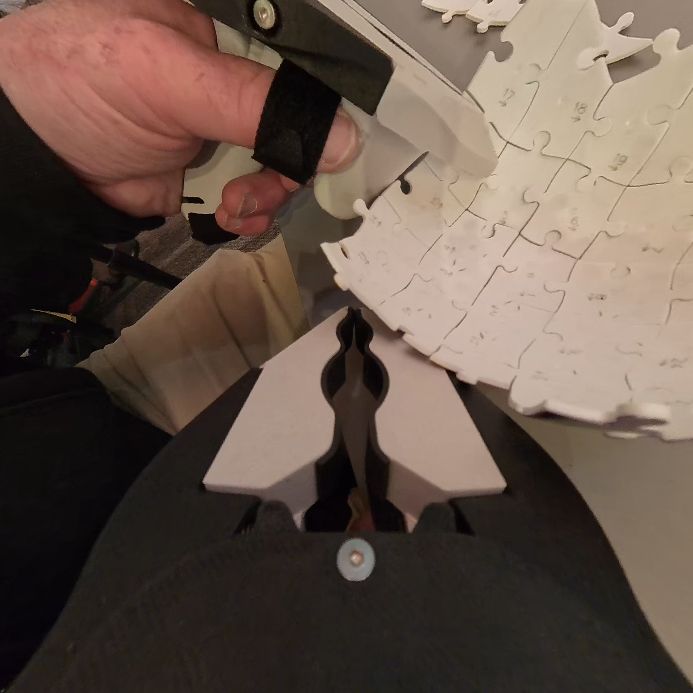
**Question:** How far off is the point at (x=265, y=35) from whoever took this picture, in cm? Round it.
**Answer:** Roughly 9 cm

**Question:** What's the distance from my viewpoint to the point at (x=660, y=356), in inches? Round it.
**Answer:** Roughly 3 in

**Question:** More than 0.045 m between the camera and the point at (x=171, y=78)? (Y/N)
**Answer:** Y

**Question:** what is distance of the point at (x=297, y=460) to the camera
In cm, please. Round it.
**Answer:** Roughly 7 cm

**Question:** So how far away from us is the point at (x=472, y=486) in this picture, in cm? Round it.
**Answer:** Roughly 6 cm

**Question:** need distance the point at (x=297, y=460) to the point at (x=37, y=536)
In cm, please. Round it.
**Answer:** Roughly 14 cm

